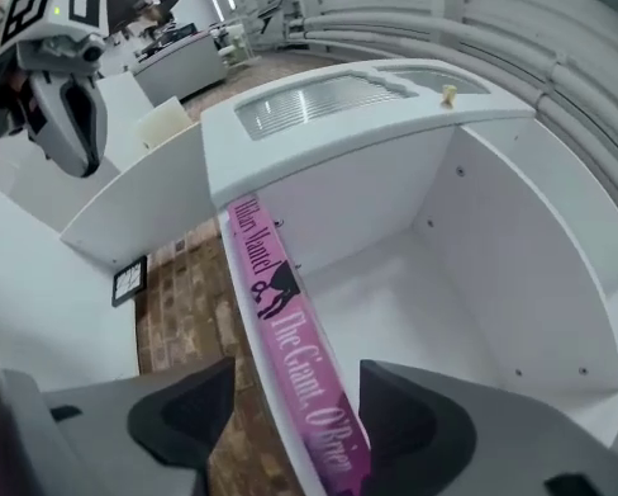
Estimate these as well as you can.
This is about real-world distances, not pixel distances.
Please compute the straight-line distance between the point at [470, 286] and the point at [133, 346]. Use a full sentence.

The point at [470, 286] and the point at [133, 346] are 76.4 cm apart.

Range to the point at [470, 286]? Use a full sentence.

The camera sees the point at [470, 286] at a depth of 28.0 cm.

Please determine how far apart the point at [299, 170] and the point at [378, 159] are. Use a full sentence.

The point at [378, 159] lies at a distance from the point at [299, 170] of about 9.6 cm.

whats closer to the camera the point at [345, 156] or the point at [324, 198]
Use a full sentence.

From the camera's viewpoint, the closer of the point at [345, 156] and the point at [324, 198] is the point at [345, 156].

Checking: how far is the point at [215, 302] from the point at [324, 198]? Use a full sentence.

The direct distance between the point at [215, 302] and the point at [324, 198] works out to 39.7 cm.

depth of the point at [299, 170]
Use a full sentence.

The estimated depth of the point at [299, 170] from the camera is 17.9 cm.

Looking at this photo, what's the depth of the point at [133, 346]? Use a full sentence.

The picture puts the point at [133, 346] at a depth of 33.9 cm.

